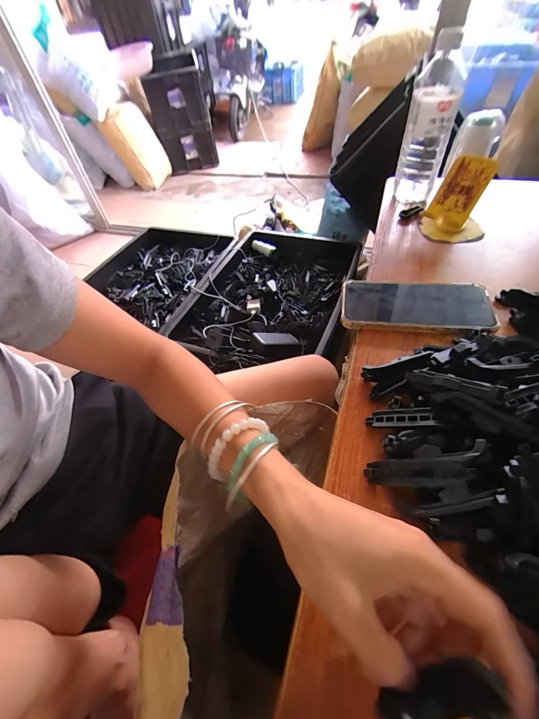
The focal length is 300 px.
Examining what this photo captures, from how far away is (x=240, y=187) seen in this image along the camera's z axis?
215.5cm

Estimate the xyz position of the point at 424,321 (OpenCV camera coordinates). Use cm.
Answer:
(17.5, -4.3, 34.6)

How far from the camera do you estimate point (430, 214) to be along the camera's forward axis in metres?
0.468

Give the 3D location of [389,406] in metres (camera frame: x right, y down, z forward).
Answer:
(0.111, 0.043, 0.282)

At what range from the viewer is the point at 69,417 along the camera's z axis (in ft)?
1.013

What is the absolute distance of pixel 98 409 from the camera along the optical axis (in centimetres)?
33.0

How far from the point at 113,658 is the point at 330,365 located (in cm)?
41.2

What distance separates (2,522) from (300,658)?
0.244 m

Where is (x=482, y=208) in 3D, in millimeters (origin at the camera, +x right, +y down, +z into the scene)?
(462, -329, 661)

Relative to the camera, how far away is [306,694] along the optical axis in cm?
17.8

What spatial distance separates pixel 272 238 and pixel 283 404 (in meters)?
0.903

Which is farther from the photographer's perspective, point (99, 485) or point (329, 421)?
point (329, 421)

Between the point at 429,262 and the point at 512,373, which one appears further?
the point at 429,262

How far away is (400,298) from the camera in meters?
0.374

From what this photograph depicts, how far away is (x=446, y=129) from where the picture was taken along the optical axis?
1.584ft

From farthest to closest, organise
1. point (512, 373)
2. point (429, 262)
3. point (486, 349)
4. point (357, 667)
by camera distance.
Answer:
point (429, 262) → point (486, 349) → point (512, 373) → point (357, 667)

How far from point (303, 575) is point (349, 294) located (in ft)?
1.037

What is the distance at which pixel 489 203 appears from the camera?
64.5cm

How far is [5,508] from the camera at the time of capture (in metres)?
0.245

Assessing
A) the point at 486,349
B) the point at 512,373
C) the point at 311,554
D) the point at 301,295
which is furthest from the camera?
the point at 301,295

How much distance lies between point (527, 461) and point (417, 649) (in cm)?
13.5

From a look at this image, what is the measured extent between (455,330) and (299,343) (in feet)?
1.500

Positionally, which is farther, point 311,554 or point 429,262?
point 429,262
